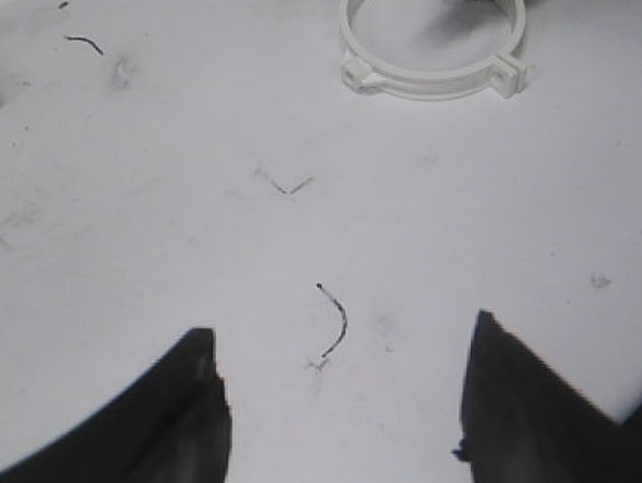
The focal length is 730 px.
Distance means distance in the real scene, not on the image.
Q: Between the point at 374,453 and the point at 362,364, how far is it? Answer in a sentence.
A: The direct distance between the point at 362,364 and the point at 374,453 works out to 0.044 m.
Q: What's the depth to the thin dark scrap at 344,324? Answer in a sentence.
A: The distance from the camera to the thin dark scrap at 344,324 is 0.382 m.
